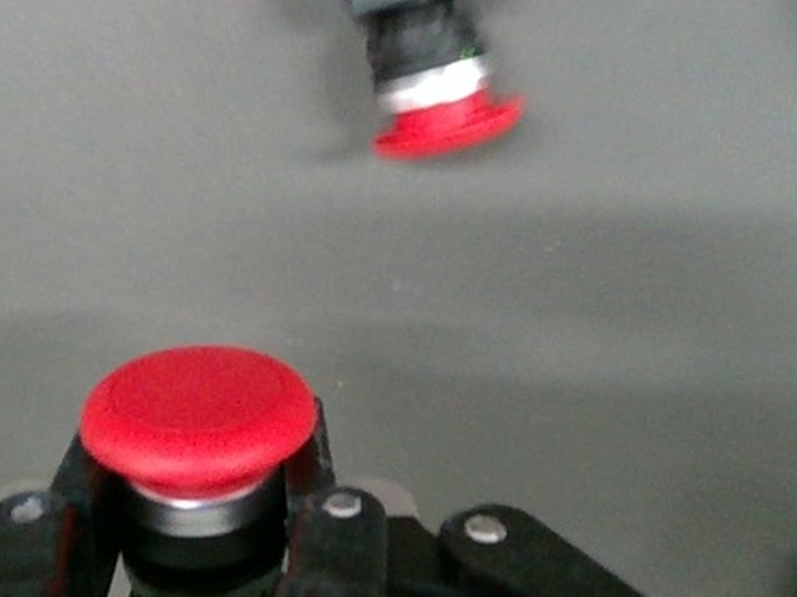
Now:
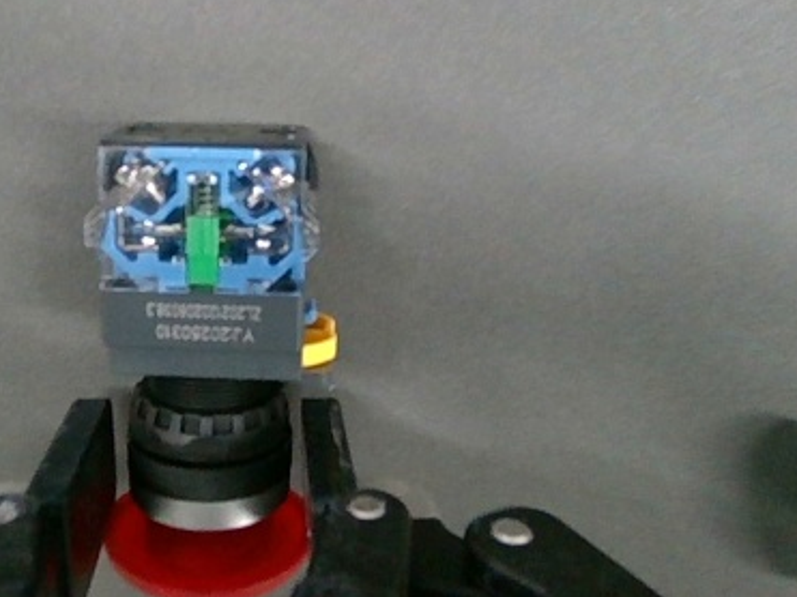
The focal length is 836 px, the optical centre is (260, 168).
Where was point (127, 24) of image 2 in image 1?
out of view
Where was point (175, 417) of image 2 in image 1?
[412, 23]
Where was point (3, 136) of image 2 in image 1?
out of view
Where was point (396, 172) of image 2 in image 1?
out of view
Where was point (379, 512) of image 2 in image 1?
on the gripper
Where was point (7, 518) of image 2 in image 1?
on the gripper
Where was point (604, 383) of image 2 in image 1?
out of view
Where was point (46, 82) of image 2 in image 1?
out of view
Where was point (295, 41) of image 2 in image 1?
out of view
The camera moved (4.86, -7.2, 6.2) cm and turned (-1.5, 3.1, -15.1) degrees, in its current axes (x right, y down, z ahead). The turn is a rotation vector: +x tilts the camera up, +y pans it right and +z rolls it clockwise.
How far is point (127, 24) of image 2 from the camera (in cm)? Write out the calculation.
Same point in image 1: out of view, so can't triangulate
Depth by eye ≈ 15.6 cm
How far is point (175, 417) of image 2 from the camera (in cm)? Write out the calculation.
Same point in image 1: (412, 23)
Lens distortion: small
With the camera's turn undone = (412, 23) rotated by (1.5, -3.1, 15.1) degrees = (402, 41)
Disparity in y = 41 − 417 = -376 px
Pixels from centre = 41 − 168 = -127 px
Depth = (focal length × move down − pixels from centre × move ahead) ÷ disparity = (836 × (-7.2) − (-127) × 6.2) ÷ (-376) = (-6019.2 − (-787.4)) ÷ (-376) = -5231.8 ÷ (-376) = 13.9 cm
